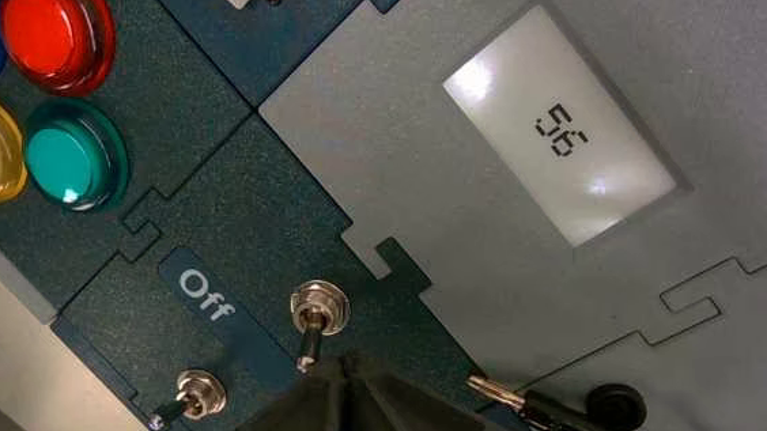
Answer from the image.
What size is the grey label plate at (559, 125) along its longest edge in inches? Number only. 2.1
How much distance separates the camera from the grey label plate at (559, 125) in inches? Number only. 5.2
